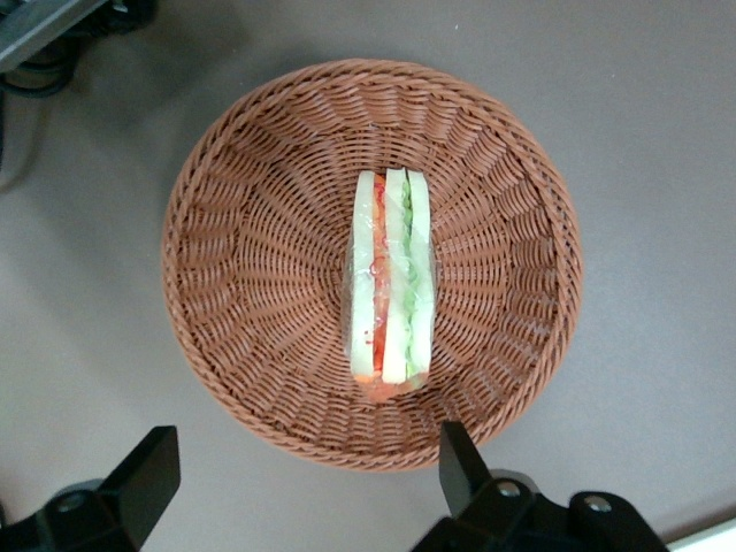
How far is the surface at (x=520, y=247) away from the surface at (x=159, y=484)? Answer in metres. 0.273 meters.
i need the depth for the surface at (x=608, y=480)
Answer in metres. 0.388 meters.
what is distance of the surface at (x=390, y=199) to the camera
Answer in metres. 0.293 meters.
